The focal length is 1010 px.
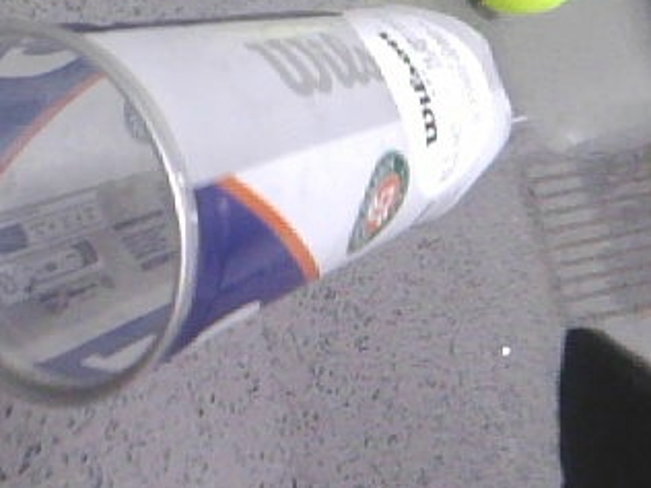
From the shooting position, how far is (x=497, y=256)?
0.49m

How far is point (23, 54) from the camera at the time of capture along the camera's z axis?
0.22 metres

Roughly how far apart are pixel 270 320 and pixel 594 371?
21.9cm

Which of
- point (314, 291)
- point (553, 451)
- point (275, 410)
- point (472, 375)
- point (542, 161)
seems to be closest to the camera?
point (275, 410)

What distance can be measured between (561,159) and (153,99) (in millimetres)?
464

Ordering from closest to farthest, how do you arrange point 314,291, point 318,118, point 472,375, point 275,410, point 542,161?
point 318,118
point 275,410
point 314,291
point 472,375
point 542,161

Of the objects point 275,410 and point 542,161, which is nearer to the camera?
point 275,410

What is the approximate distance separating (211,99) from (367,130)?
0.196 feet

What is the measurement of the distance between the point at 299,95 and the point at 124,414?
3.65 inches

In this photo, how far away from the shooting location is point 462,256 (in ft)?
1.49

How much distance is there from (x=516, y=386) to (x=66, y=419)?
26.6cm

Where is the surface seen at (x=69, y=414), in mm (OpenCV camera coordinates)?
(-60, 40, 236)

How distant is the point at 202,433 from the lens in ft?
0.90

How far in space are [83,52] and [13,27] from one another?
0.82 inches

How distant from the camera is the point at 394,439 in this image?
0.36 m

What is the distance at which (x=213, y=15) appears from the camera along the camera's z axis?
33.9cm

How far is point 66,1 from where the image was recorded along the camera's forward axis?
277 mm

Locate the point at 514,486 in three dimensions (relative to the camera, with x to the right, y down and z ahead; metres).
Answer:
(0.075, 0.098, 0.428)

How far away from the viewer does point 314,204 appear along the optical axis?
0.717ft

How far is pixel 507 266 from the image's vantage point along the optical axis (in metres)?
0.49

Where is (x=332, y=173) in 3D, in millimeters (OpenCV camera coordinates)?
(2, -16, 226)

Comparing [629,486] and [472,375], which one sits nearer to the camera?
[629,486]
